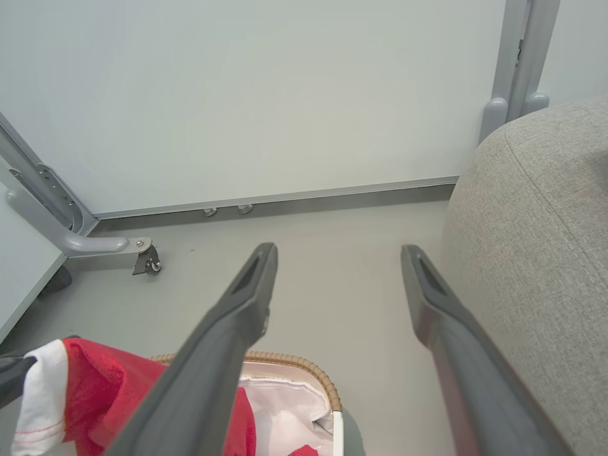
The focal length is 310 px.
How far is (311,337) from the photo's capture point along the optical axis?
1.807 ft

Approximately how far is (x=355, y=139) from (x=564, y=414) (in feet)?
1.832

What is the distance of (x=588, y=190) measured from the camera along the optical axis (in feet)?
0.640

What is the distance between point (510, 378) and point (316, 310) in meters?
0.549

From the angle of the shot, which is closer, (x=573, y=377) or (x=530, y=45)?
(x=573, y=377)

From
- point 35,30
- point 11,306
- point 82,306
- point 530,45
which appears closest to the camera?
point 530,45

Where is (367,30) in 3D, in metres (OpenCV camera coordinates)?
(0.101, -0.312, 0.504)

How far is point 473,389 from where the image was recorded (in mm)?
58

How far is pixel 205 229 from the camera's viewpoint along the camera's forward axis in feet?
2.841

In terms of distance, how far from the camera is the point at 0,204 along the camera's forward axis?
2.140ft

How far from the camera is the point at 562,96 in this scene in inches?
20.38

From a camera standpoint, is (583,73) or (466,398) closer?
(466,398)

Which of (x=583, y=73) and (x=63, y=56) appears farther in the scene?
(x=63, y=56)

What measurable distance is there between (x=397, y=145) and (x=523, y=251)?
1.477 feet

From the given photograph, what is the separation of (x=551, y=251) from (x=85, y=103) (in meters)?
0.806

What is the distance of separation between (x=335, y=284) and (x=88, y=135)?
2.033ft

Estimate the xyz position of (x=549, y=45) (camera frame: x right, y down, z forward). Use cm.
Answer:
(38.9, -29.1, 47.2)

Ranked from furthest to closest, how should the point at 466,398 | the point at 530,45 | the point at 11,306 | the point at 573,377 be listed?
1. the point at 11,306
2. the point at 530,45
3. the point at 573,377
4. the point at 466,398

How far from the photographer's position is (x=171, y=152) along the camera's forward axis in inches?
28.07

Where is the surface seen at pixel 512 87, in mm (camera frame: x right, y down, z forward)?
(362, -247, 528)

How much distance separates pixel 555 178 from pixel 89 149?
2.809 feet

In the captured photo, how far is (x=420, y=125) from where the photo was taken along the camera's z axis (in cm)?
59.2

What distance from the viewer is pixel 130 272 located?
31.88 inches
